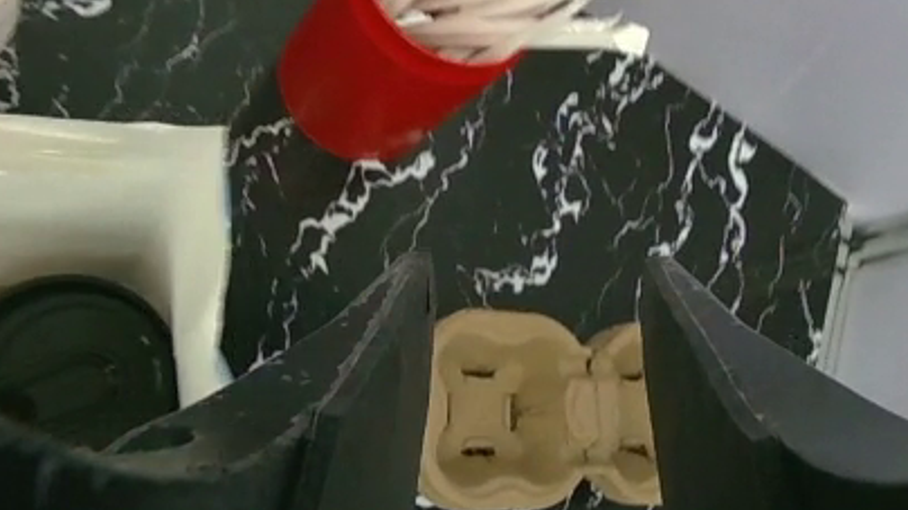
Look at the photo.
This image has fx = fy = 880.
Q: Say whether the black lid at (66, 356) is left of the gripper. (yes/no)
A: Yes.
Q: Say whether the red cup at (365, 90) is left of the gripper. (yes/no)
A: Yes.
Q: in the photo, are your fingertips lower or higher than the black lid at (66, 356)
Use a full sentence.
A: The fingertips are higher in the photo.
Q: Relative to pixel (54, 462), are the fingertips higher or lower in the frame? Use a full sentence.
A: In the frame, the fingertips appear higher than pixel (54, 462).
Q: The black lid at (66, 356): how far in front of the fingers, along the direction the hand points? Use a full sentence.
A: To be level with the black lid at (66, 356), the gripper must still advance 7.2 cm.
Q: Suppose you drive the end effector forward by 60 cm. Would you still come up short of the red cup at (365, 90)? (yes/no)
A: No.
